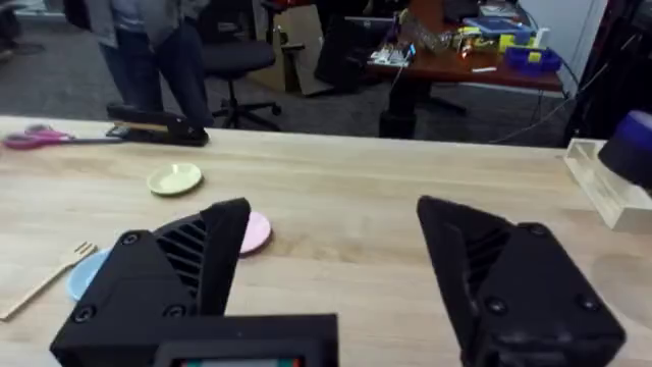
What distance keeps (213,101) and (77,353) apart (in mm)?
2991

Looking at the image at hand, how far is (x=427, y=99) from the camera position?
2925 mm

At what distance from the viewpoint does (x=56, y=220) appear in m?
0.504

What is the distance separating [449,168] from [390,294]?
289 millimetres

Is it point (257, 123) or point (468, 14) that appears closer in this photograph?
point (468, 14)

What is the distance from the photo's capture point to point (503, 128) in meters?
2.590

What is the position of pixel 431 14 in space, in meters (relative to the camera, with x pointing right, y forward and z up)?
(0.572, 2.106, 0.925)

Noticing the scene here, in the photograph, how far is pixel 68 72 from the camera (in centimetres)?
330.5

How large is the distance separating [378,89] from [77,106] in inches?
92.58

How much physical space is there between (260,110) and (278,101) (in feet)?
0.773

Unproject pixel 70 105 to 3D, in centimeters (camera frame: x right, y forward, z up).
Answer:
(-192.7, 276.2, 54.0)

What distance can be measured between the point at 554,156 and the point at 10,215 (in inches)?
33.62

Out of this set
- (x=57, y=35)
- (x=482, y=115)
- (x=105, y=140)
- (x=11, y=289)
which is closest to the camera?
(x=11, y=289)

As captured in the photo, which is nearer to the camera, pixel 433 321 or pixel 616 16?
pixel 433 321

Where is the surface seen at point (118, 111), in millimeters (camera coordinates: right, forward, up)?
(-373, 657, 118)

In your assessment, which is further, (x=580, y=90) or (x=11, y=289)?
(x=580, y=90)

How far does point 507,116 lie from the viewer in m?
2.756

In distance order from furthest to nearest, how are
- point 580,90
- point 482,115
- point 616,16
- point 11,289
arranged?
point 482,115 → point 580,90 → point 616,16 → point 11,289

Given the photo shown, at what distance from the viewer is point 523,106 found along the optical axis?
2897mm

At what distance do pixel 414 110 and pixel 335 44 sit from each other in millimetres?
1693

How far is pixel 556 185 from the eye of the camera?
23.16 inches

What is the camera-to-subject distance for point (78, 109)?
271.5 cm

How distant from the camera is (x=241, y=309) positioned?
0.395m
